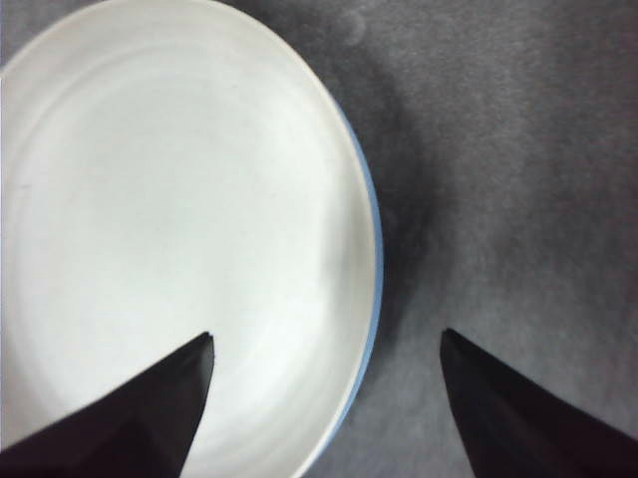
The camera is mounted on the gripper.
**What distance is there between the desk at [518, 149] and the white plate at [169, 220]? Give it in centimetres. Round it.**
15 cm

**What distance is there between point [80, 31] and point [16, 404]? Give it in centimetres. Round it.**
17 cm

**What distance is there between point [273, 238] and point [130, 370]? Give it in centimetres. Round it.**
9 cm

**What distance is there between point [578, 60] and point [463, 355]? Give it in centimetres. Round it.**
11 cm

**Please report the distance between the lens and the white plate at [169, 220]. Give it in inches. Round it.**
8 in

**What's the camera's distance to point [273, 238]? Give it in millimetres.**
181 mm

